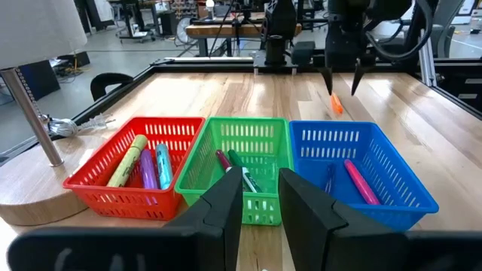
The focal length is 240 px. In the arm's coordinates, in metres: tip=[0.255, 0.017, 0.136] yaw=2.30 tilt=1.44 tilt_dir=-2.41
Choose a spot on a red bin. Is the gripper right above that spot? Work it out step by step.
Red bin: at (139, 162)
Where the gripper would land: below the picture
Offset right in the picture ~ -0.155 m
Offset up in the picture ~ 0.190 m
Picture right, in the arm's axes = (cos(yaw), sin(yaw)) = (cos(2.30), sin(2.30)) = (-0.666, 0.746)
Picture up, in the arm's axes = (-sin(yaw), cos(yaw)) = (-0.746, -0.666)
Move = offset right * picture right + offset up * picture up = -0.155 * (-0.666, 0.746) + 0.190 * (-0.746, -0.666) = (-0.039, -0.242) m
Target = tip + move = (0.255, 0.017) + (-0.039, -0.242) = (0.216, -0.225) m
Length of the move = sqrt((-0.039)**2 + (-0.242)**2) = 0.245 m
Lined up (within 0.02 m)? 0.245 >= 0.02, so no
